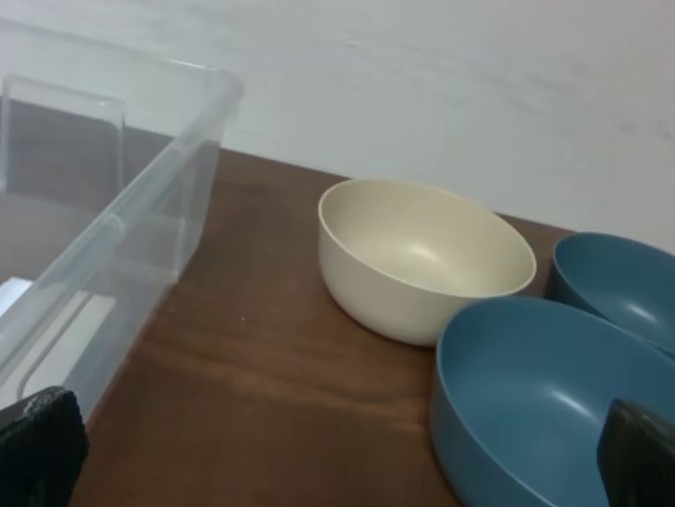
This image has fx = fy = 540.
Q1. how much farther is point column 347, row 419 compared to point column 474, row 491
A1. Roughly 6.2 centimeters

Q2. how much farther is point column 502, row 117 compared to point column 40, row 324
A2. Roughly 39.9 centimeters

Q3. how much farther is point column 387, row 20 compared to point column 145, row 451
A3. Roughly 24.2 centimeters

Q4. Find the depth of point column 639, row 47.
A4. Roughly 51.7 centimeters

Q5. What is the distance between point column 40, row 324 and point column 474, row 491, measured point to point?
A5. Roughly 20.4 centimeters

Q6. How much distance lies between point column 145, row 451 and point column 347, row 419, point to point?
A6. Roughly 11.3 centimeters

